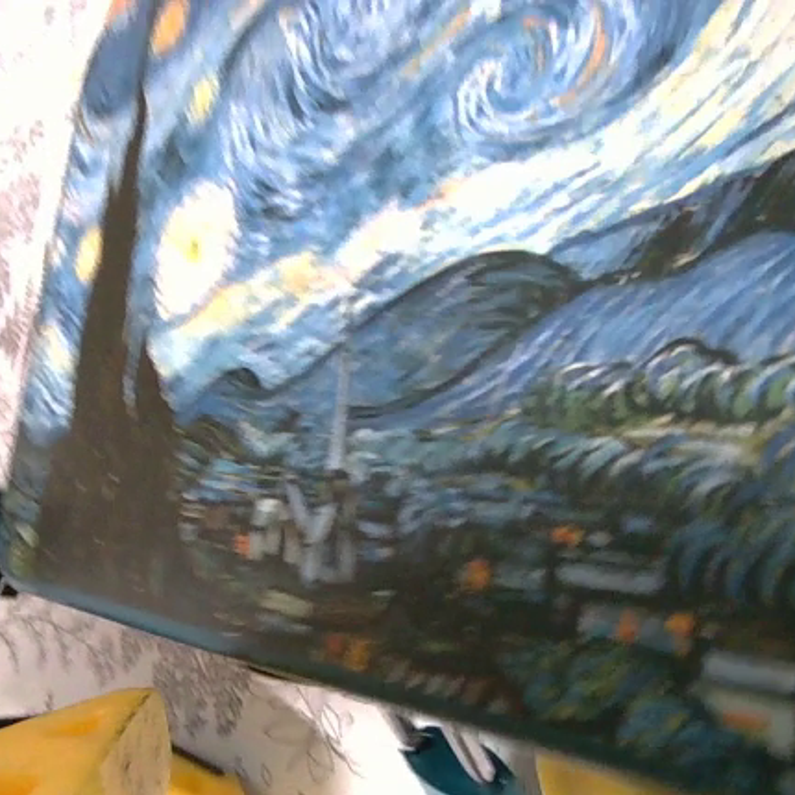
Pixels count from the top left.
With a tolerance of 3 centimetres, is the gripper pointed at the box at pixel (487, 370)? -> no
